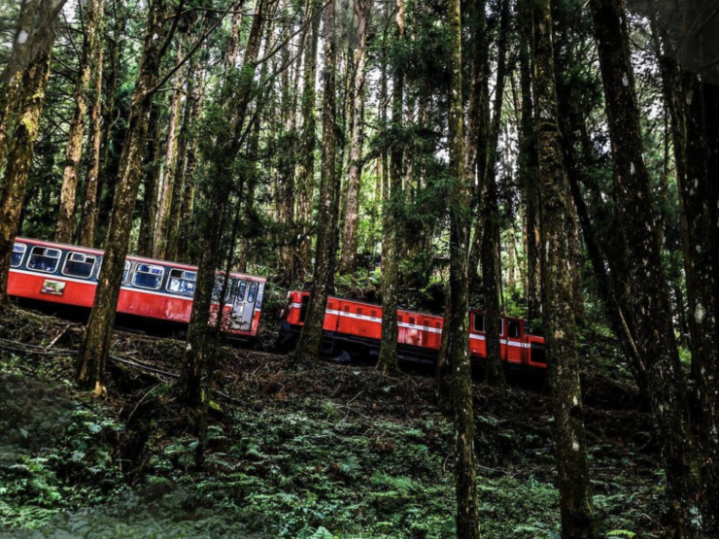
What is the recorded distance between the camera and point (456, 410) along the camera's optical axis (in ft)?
16.8

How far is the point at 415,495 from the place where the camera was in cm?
663

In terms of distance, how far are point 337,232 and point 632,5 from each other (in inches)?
584

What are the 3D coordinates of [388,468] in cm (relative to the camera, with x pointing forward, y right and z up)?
(761, 46, -322)

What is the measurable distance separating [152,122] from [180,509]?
20.4 m

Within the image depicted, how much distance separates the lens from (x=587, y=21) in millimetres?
9740

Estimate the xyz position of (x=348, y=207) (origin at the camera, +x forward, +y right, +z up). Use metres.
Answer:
(19.31, -0.48, 2.56)

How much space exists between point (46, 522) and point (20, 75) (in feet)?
19.0

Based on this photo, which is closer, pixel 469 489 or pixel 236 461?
pixel 469 489

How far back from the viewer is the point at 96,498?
5.31m

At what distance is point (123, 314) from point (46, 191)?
1069cm

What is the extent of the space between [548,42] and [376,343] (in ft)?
35.7

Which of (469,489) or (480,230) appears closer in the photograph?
(469,489)

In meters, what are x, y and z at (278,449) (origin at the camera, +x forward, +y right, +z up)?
(7.40, -1.30, -2.85)

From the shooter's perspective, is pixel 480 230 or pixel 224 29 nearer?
pixel 480 230

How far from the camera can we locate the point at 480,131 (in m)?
10.9

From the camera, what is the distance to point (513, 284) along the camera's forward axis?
26.4m

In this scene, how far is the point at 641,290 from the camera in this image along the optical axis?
172 inches

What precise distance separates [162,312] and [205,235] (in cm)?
733

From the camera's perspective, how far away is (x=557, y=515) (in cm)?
644

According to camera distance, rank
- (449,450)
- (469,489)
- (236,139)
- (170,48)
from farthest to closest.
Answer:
(170,48) → (449,450) → (236,139) → (469,489)

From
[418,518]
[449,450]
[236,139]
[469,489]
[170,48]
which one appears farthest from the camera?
[170,48]

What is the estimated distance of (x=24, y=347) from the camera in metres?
8.30
